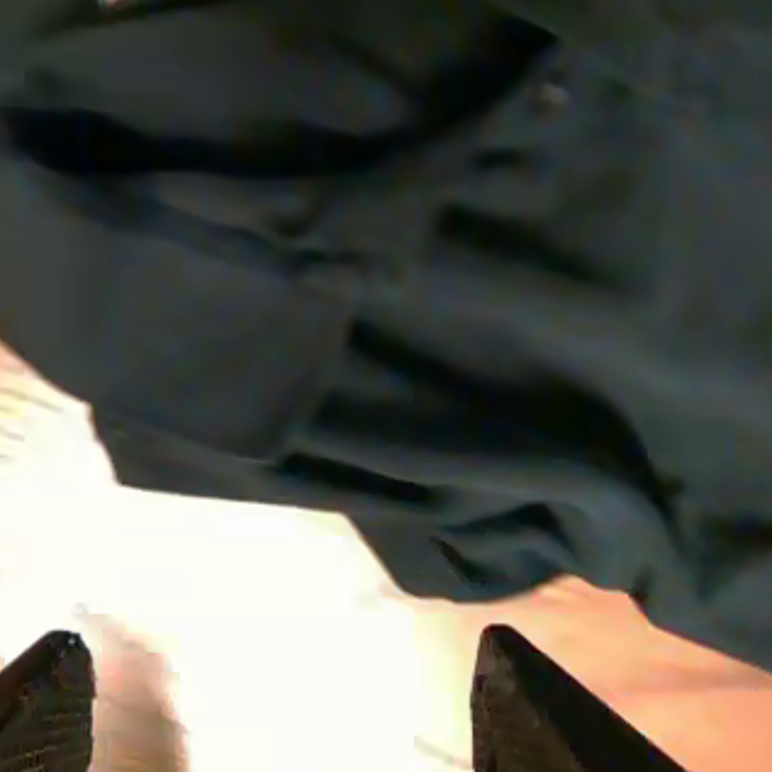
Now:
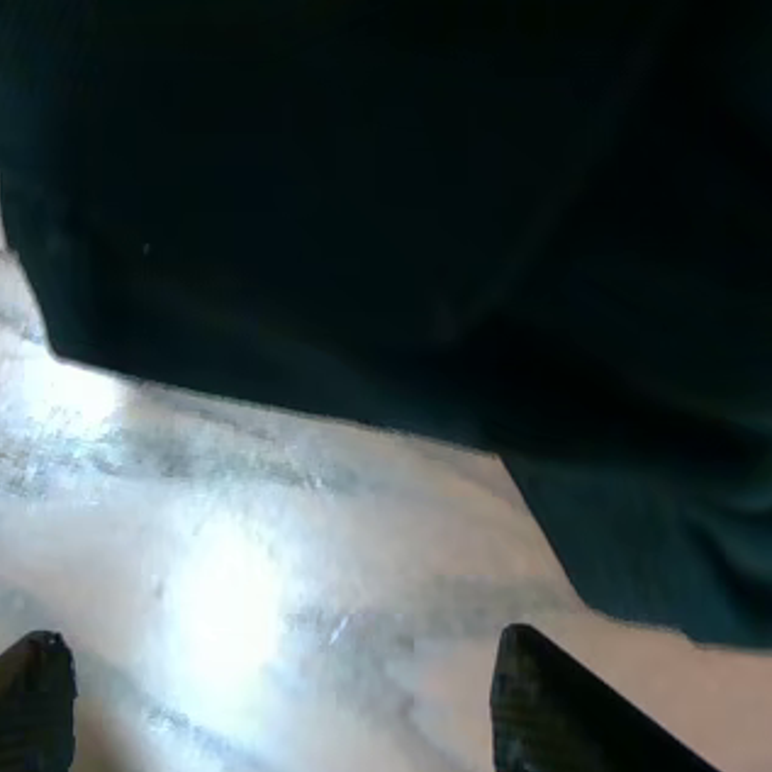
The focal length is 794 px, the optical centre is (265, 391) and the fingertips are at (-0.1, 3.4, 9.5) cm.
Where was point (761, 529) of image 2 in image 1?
[462, 536]
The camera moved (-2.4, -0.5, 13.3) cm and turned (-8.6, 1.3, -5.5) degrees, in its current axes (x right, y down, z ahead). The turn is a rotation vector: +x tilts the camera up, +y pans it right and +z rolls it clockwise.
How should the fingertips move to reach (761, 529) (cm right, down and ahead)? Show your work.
Same point in image 1: (462, 536)
Lens distortion: small
Corrected for the turn = (462, 536) rotated by (8.6, -1.3, 5.5) degrees = (431, 432)
Parallax in x = 431 - 761 = -330 px
Pixels from centre = 431 - 265 = 166 px
Depth = (focal length * move right - pixels from centre * move ahead) / parallax = (794 * (-2.4) - 166 * 13.3) / (-330) = (-1905.6 - 2207.8) / (-330) = -4113.4 / (-330) = 12.5 cm
Right of the camera = (x - centre x) * depth / focal length = (761 - 265) * 12.5 / 794 = 7.8 cm
Down from the camera = (y - centre y) * depth / focal length = (529 - 391) * 12.5 / 794 = 2.2 cm
From the fingertips = (right, down, depth) - fingertips = (7.8, 2.2, 12.5) - (-0.1, 3.4, 9.5) = (7.9, -1.2, 3.0) cm
Is that point where the fingertips would close? no
